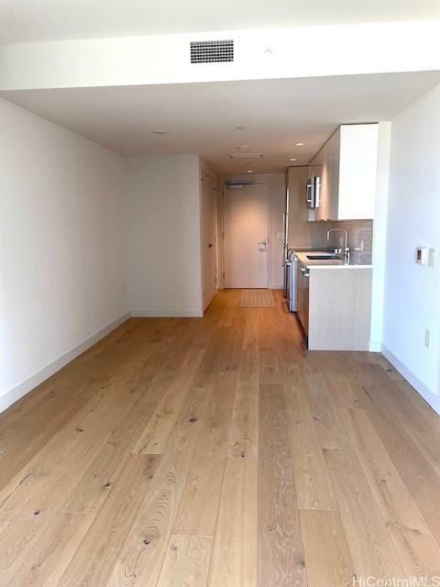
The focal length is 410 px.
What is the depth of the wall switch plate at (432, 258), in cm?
305.5
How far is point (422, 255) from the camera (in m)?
3.204
